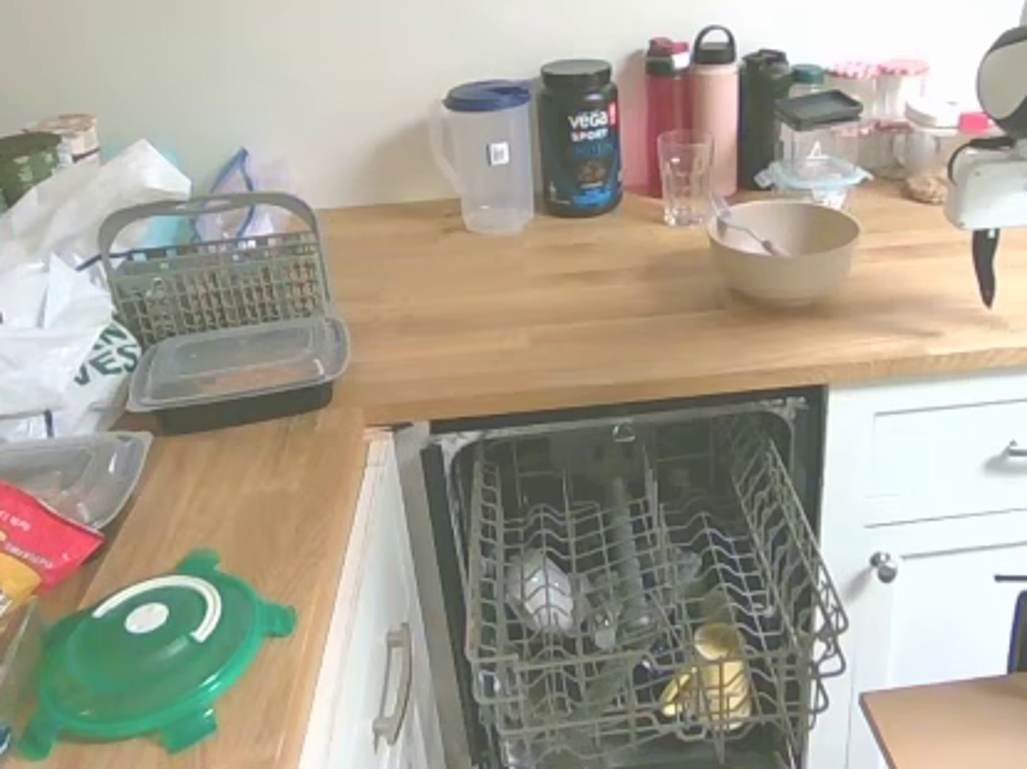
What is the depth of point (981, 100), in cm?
91.6
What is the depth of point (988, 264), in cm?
106.6
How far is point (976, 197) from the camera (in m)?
1.029
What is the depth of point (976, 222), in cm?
103.9
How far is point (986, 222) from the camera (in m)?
1.040
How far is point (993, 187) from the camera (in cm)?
102.9
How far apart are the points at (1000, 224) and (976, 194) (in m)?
0.047
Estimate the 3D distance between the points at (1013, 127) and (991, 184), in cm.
14.7
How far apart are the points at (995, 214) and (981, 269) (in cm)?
7.3
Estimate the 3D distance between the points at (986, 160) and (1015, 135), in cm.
12.7
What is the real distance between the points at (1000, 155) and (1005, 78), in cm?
17.0
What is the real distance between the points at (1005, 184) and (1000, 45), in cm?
19.1
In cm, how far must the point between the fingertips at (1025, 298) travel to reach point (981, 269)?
6.8
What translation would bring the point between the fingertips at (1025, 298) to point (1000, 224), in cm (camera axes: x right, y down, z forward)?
-5.2, -8.1, -5.6
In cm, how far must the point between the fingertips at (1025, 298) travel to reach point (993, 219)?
12.1
